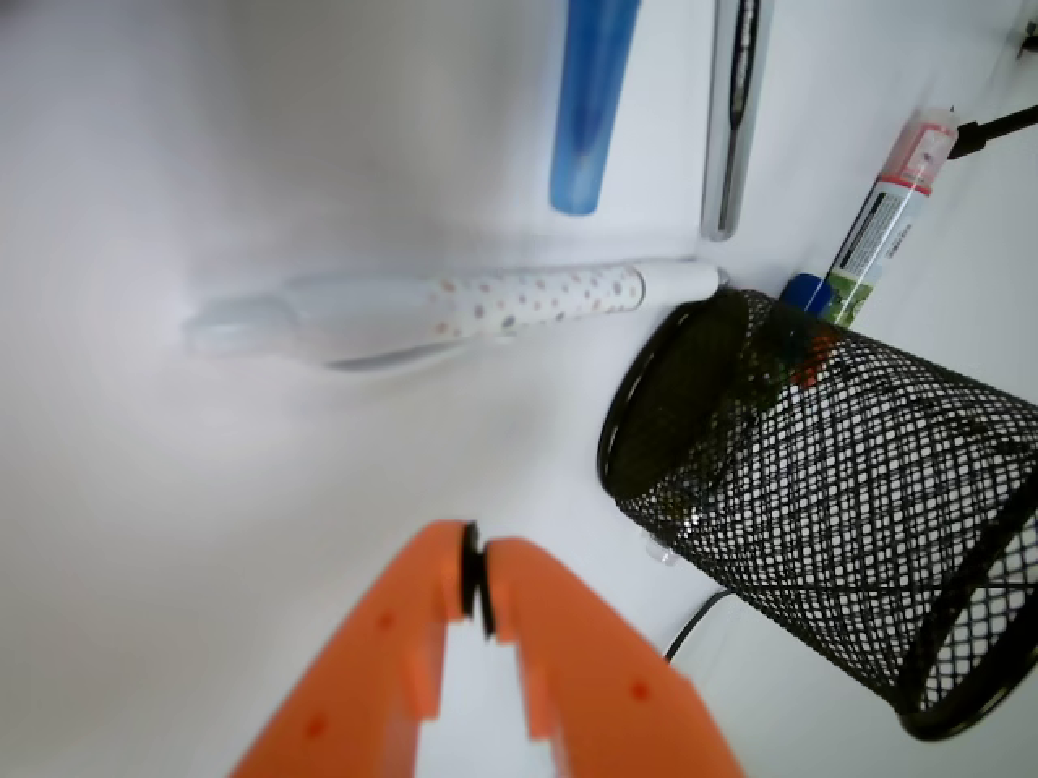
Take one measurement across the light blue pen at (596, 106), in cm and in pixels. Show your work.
Real size ≈ 1.0 cm
Edges: (559, 103), (617, 109)
Size in pixels = √((617 − 559)² + (109 − 103)²) = 58 px
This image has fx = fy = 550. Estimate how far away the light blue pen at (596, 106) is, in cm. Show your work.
Depth = focal length × real size ÷ size in pixels = 550 × 1.0 ÷ 58 = 9.5 cm
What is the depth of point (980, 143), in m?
0.292
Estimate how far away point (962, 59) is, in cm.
26.5
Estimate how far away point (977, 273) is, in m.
0.449
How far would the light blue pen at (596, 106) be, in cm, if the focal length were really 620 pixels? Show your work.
Depth = focal length × real size ÷ size in pixels = 620 × 1.0 ÷ 58 = 10.7 cm
